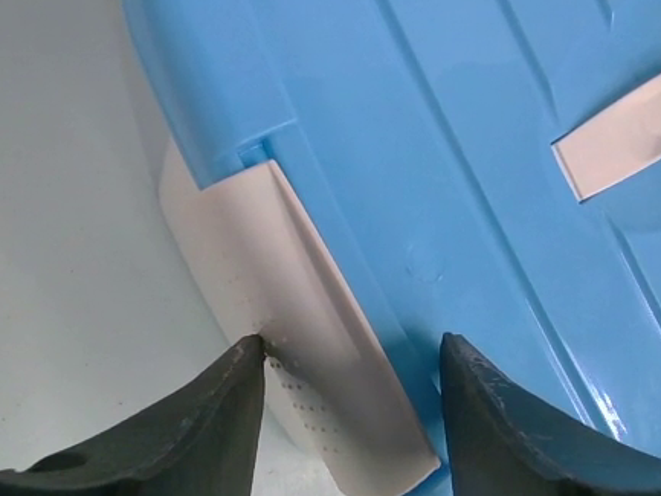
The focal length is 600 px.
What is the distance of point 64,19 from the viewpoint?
0.31 m

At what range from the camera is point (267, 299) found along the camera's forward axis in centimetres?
13.2

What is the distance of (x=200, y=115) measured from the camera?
0.434ft

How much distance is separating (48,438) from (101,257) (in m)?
0.09

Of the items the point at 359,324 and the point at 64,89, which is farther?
the point at 64,89

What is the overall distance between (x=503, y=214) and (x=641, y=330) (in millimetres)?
60

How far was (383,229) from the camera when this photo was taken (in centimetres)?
14.8

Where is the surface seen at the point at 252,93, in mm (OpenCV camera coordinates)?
(-17, -34, 134)

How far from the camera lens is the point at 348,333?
0.13 metres

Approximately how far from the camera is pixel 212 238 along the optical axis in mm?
134

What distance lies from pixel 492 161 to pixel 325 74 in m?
0.05

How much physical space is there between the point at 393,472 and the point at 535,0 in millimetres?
146

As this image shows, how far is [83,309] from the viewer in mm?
286

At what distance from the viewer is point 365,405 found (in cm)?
13.2

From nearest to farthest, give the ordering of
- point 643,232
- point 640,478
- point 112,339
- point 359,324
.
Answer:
point 640,478, point 359,324, point 643,232, point 112,339

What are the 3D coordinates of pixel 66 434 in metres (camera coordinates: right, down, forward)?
(-0.121, 0.085, 0.273)

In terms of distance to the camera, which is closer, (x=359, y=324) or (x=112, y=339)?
(x=359, y=324)

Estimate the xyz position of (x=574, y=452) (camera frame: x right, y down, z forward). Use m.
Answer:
(0.031, 0.026, 0.074)

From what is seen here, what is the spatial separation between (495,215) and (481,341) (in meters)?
0.04

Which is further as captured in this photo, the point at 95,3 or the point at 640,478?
the point at 95,3

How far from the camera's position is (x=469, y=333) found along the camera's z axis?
15.2 centimetres

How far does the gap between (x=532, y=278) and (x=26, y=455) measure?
23.2 cm

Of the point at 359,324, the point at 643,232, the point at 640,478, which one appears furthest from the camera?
the point at 643,232
